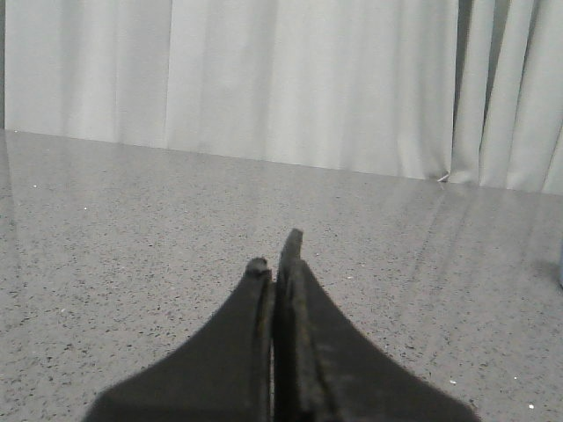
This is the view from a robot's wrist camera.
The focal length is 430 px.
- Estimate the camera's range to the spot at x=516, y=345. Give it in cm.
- 31.1 centimetres from the camera.
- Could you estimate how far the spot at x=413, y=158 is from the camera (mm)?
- That's 793 millimetres.
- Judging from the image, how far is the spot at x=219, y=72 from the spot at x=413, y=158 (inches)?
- I'd say 15.0 inches.
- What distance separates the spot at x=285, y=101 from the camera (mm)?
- That's 760 millimetres.
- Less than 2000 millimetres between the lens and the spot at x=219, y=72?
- yes
